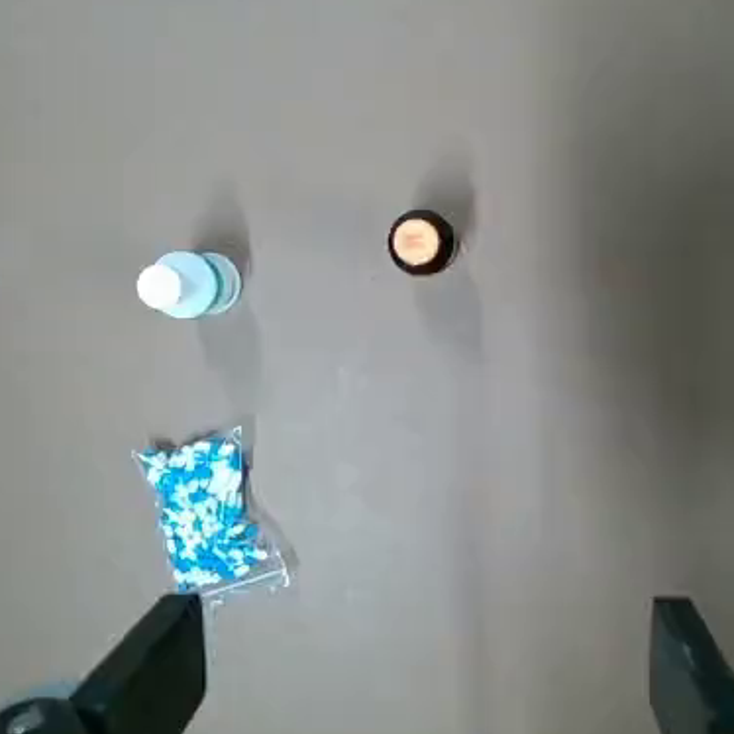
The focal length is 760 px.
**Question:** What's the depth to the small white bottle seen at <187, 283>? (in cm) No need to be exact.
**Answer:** Measured from the camera, the small white bottle seen at <187, 283> is 51 cm away.

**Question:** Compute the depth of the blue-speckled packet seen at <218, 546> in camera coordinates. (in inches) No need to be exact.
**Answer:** The camera is separated from the blue-speckled packet seen at <218, 546> by 24 in.

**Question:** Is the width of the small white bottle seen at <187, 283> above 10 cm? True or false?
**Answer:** False

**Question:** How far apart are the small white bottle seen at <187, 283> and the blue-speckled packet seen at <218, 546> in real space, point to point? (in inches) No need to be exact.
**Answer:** The small white bottle seen at <187, 283> and the blue-speckled packet seen at <218, 546> are 9 in apart.

